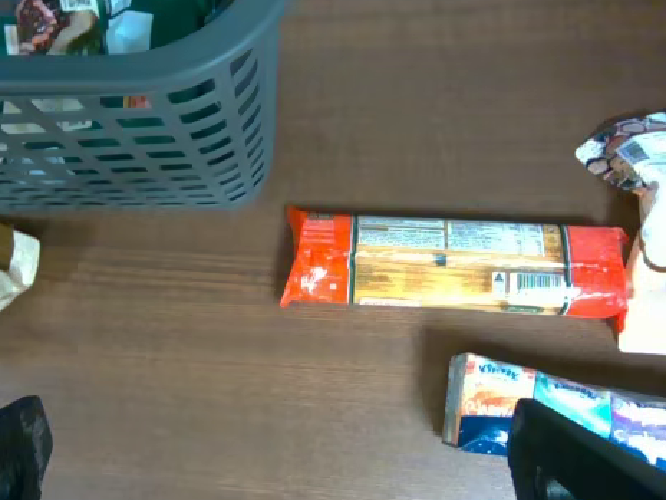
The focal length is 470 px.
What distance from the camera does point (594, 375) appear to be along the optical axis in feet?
1.405

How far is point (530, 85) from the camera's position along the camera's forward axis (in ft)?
1.664

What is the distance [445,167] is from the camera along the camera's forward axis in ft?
1.578

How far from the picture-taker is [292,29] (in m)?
0.525

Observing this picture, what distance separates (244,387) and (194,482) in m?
0.091

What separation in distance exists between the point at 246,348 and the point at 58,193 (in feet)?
0.701

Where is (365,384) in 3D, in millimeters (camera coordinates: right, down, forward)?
(28, 120, 422)

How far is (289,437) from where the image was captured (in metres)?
0.408

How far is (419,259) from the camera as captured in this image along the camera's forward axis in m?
0.418

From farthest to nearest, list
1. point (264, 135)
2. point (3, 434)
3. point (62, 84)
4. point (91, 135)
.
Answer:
point (264, 135)
point (91, 135)
point (62, 84)
point (3, 434)

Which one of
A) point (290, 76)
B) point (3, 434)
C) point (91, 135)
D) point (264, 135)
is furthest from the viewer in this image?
point (290, 76)

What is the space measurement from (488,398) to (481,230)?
14.4cm

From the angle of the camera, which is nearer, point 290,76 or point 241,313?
point 241,313

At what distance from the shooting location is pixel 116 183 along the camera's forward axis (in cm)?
34.1

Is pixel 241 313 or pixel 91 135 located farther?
pixel 241 313

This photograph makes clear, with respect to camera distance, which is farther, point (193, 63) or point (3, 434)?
point (193, 63)

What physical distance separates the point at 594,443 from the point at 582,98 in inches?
20.08

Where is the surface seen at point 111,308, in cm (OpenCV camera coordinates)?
(-21.8, 5.7, 43.5)

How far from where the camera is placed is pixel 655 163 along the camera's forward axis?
44.7cm

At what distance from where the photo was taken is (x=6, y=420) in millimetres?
75

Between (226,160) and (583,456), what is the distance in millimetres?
289

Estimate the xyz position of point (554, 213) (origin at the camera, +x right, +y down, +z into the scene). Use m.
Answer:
(0.209, -0.035, 0.469)

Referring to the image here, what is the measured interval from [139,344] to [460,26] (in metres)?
0.475
